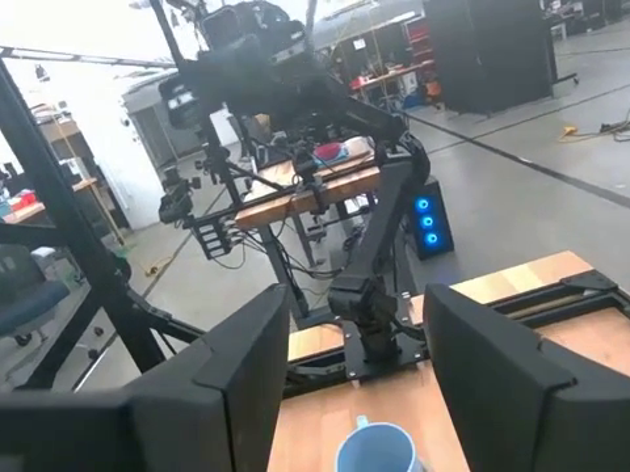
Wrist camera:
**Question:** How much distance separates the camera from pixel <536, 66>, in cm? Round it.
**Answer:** Roughly 525 centimeters.

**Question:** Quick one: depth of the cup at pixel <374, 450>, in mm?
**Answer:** About 474 millimeters.

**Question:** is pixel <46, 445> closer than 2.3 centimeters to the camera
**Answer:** no

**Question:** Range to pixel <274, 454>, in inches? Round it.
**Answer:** Roughly 24 inches.

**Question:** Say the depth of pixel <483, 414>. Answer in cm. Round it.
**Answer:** 8 centimeters.

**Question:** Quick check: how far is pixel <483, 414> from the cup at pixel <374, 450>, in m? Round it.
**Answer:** I get 0.45 meters.

